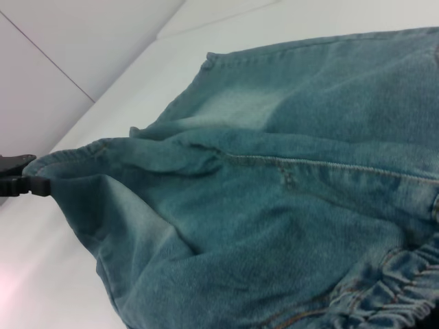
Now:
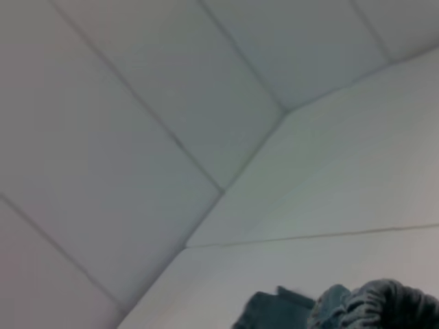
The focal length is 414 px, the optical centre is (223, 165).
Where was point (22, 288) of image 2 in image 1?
out of view
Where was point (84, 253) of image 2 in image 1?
[45, 32]
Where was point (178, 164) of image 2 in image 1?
out of view
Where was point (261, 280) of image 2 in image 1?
[230, 47]
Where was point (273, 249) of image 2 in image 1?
[246, 20]
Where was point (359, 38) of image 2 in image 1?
out of view
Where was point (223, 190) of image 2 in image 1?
out of view
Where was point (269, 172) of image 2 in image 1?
out of view
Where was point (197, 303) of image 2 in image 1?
[165, 79]
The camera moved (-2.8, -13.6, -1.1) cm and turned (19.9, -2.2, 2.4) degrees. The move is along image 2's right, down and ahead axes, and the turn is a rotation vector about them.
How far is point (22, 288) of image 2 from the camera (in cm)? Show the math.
In image 1: out of view, so can't triangulate
Estimated depth ≈ 81.0 cm
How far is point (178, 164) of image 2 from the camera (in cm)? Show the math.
In image 1: out of view, so can't triangulate
Estimated depth ≈ 103.1 cm
